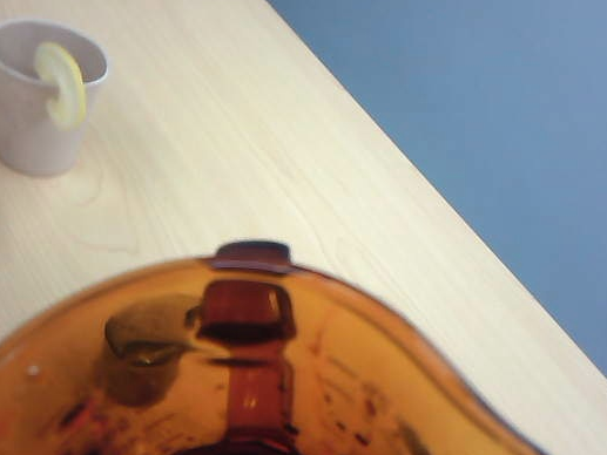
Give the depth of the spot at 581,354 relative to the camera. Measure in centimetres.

Around 55.1 cm

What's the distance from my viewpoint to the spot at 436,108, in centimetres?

Around 66.8 cm

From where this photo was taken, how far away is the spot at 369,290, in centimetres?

Around 47.7 cm

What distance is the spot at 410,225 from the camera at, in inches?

Around 22.6 in

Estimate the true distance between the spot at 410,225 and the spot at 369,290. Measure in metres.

Around 0.126 m

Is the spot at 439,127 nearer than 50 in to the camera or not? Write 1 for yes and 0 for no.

1

